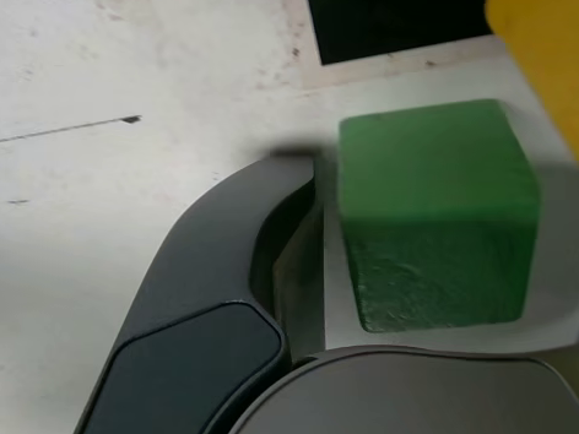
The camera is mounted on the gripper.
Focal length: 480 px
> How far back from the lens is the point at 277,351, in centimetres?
6.8
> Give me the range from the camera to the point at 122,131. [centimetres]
11.9
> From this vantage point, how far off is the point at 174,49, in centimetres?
10.4
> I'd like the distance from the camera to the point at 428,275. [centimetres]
10.0
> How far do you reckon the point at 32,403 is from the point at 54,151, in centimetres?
14.8
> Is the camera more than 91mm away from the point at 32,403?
yep
